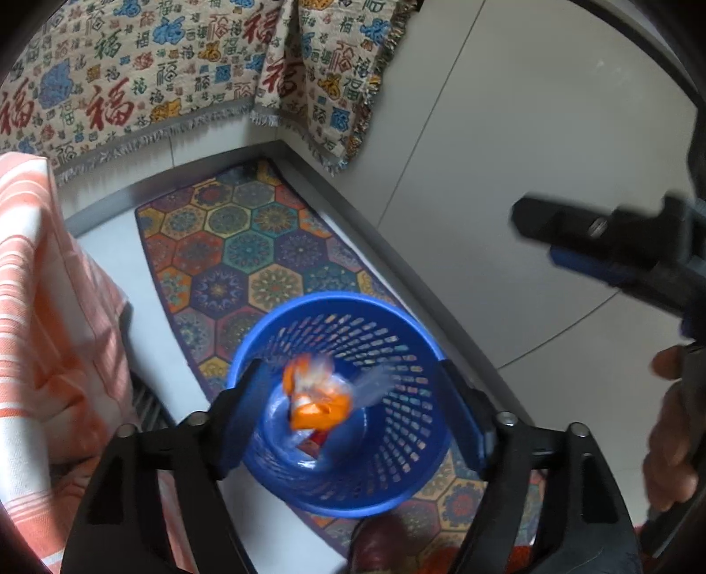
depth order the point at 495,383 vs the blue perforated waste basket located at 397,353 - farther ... point at 495,383
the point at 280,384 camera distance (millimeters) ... 460
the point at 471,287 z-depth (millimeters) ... 489
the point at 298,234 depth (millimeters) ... 700
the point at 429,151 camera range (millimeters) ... 426
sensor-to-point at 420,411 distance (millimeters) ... 339
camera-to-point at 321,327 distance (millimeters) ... 377
